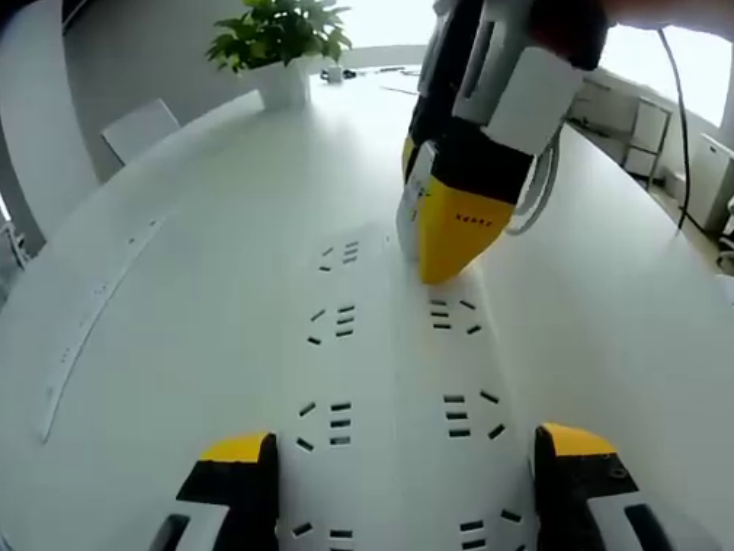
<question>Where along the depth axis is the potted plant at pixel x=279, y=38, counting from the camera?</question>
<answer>Looks like 520 mm.</answer>
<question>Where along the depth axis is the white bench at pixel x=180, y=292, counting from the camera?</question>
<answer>Looks like 205 mm.</answer>
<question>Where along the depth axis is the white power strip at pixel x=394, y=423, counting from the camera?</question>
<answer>Looks like 91 mm.</answer>
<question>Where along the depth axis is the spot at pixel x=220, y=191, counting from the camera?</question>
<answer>Looks like 331 mm.</answer>
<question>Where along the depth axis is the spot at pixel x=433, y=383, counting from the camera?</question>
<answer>Looks like 100 mm.</answer>
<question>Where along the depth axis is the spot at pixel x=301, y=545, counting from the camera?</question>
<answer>Looks like 64 mm.</answer>
